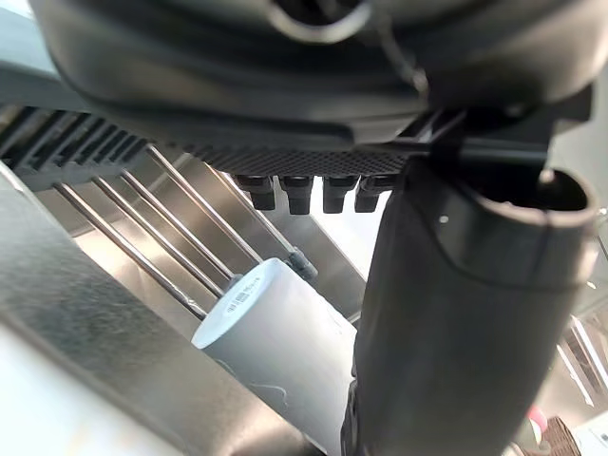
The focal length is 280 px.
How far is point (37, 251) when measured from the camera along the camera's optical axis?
0.077 meters

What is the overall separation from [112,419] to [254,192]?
9.1 cm

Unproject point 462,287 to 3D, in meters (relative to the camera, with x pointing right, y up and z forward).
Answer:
(0.024, -0.007, 0.048)

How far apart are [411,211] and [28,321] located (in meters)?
0.086

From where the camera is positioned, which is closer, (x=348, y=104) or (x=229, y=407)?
(x=348, y=104)

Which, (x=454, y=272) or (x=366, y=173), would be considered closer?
(x=454, y=272)

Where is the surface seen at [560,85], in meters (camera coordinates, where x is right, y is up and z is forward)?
(0.036, 0.024, 0.042)

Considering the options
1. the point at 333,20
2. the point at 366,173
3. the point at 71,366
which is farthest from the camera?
the point at 366,173

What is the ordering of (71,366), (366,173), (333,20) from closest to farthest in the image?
1. (333,20)
2. (71,366)
3. (366,173)

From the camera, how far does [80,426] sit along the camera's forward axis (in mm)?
59

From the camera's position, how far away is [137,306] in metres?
0.092

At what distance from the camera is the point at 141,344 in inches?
3.22

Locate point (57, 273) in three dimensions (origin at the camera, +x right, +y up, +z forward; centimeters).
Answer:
(-7.1, -0.8, 7.7)

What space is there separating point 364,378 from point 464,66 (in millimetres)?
66

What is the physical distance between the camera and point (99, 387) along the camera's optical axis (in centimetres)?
6.5

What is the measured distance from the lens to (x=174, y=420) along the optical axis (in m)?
0.074

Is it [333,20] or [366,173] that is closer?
[333,20]

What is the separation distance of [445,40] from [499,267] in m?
0.034

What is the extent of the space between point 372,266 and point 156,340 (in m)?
0.070

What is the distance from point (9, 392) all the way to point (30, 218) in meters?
0.052

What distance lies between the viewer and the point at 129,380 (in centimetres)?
7.2

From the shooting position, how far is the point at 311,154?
0.243ft

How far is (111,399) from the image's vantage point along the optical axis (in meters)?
0.066
